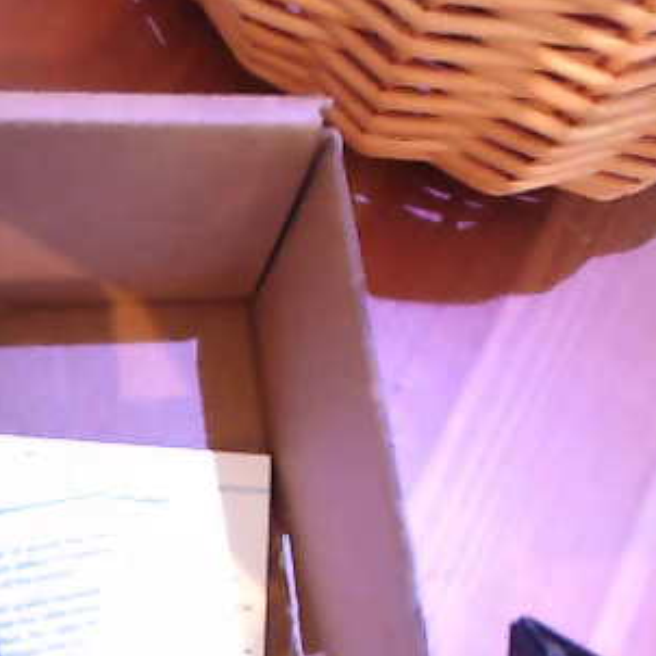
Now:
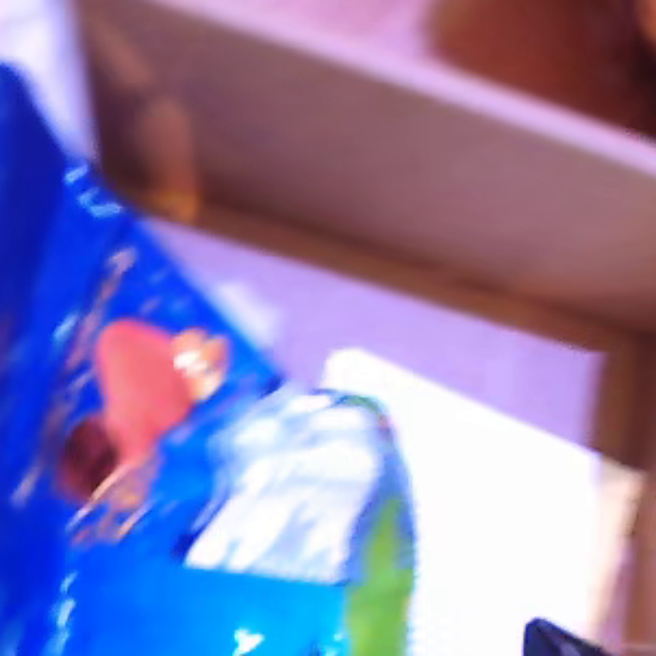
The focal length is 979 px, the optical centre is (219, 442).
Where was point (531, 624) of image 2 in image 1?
on the gripper
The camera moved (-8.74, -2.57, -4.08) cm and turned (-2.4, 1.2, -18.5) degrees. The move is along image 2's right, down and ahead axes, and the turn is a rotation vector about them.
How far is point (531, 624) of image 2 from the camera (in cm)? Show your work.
Same point in image 1: it moves with the camera, so can't triangulate
Estimated depth ≈ 13.2 cm
